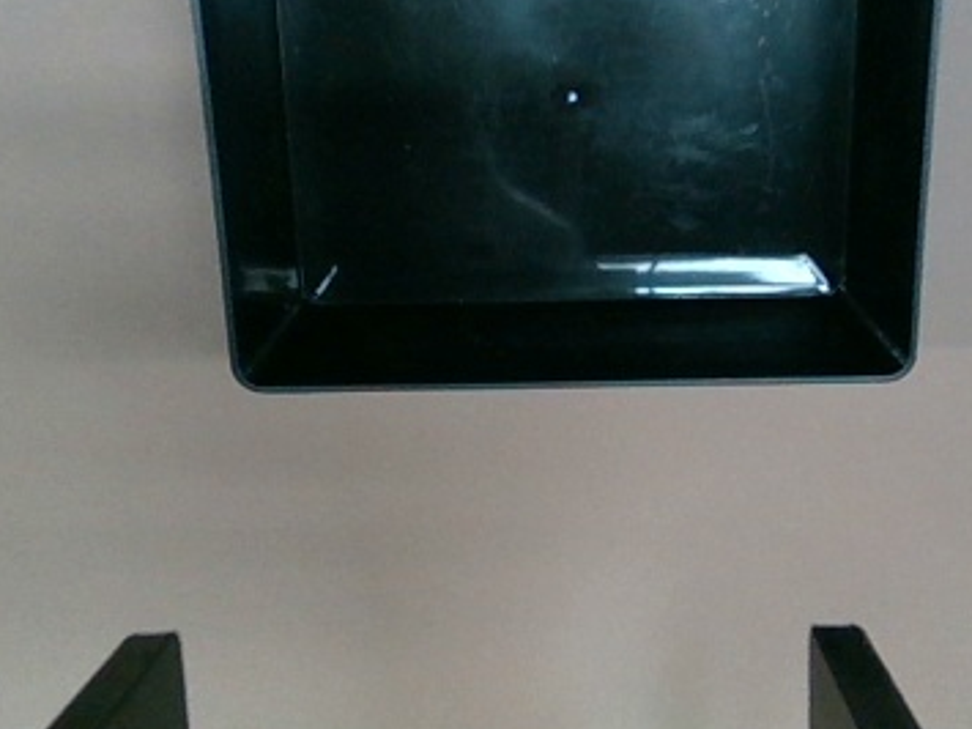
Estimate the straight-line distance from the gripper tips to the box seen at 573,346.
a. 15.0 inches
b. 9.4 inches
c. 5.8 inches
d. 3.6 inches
a

